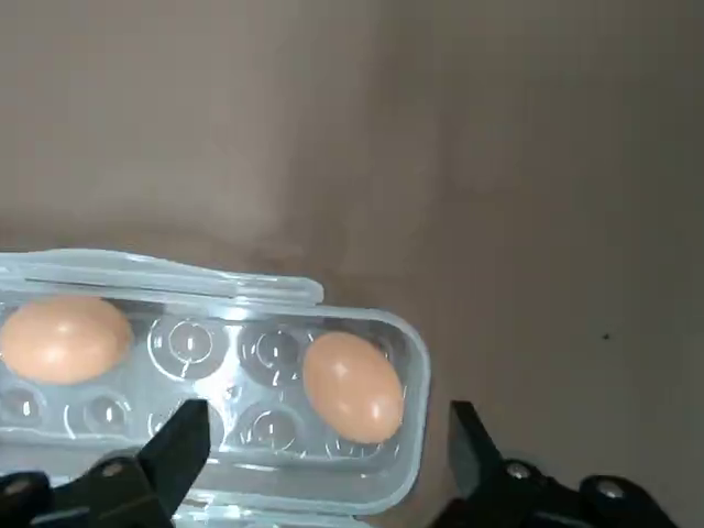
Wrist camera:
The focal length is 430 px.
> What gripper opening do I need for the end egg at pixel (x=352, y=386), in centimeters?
4.1 cm
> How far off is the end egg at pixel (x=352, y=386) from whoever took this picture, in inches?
7.6 in
